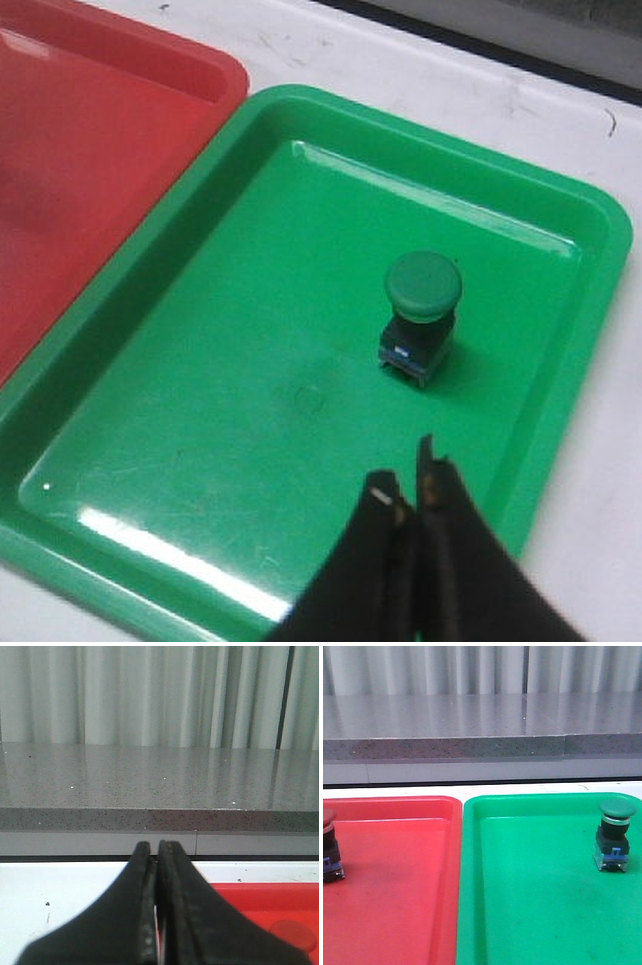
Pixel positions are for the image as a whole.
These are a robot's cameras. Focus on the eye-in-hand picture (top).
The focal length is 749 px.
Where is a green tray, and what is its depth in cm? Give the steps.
Pixel: (221, 415)
Edge pixels: (99, 273), (539, 502)
Size in pixels = √((539 − 99)² + (502 − 273)²) = 496 px
True size ≈ 25.7 cm
Distance = focal length × true size ÷ size in pixels = 749 × 25.7 ÷ 496 = 38.8 cm
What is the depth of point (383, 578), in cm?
8.1
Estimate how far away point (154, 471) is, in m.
0.376
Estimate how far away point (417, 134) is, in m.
0.475
